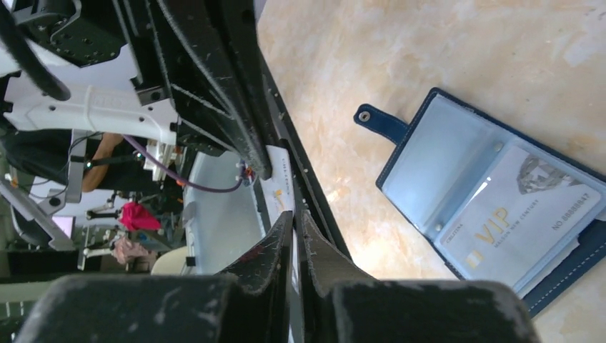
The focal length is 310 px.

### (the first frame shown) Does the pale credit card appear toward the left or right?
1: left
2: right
2

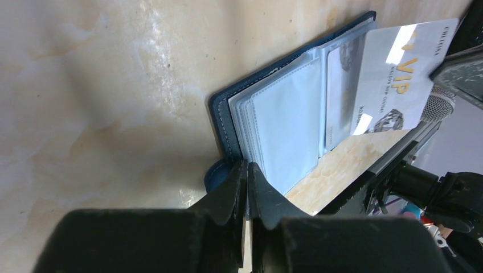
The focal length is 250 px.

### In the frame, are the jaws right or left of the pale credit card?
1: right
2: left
2

